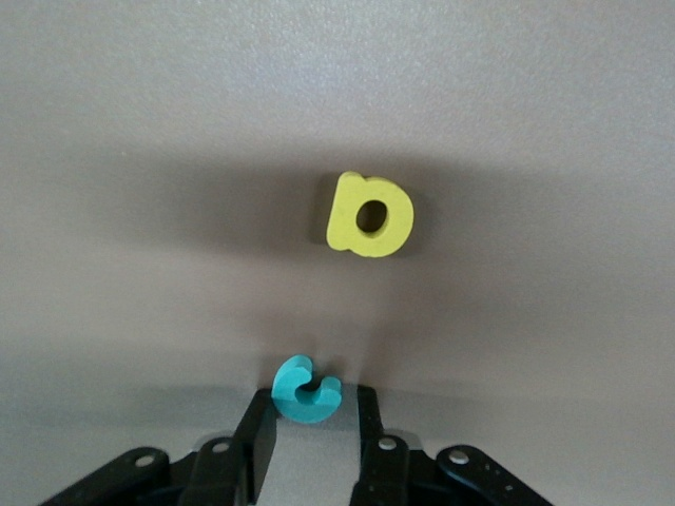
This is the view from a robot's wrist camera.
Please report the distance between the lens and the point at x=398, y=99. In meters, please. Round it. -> Roughly 0.12 meters
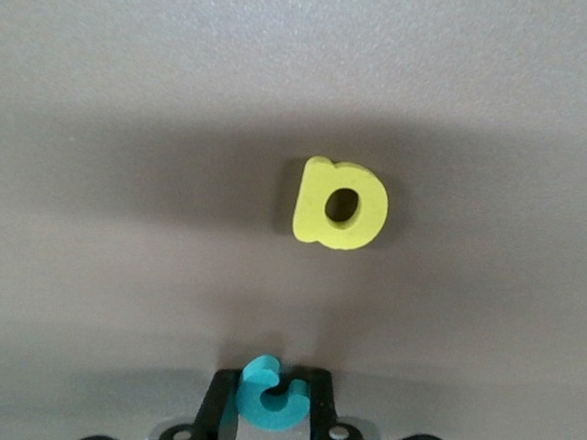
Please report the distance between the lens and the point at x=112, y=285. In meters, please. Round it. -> Roughly 0.15 meters
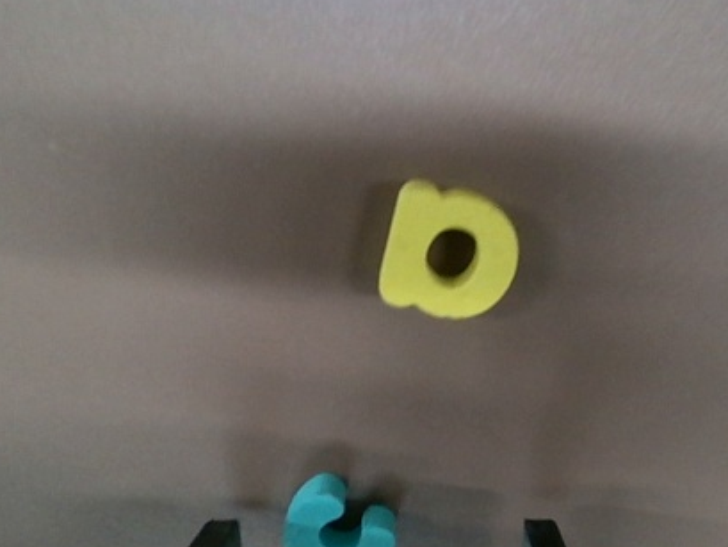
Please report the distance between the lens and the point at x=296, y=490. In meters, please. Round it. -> Roughly 0.16 meters
